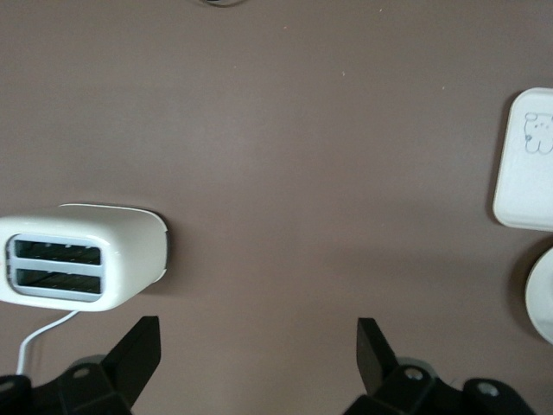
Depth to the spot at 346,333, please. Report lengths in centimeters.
60.4 cm
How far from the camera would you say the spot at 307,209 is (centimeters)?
58.3 cm
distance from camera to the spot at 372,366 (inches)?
4.9 in
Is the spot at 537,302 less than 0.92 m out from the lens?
yes
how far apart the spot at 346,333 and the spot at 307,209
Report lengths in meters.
0.236 m
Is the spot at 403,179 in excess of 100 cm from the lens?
no
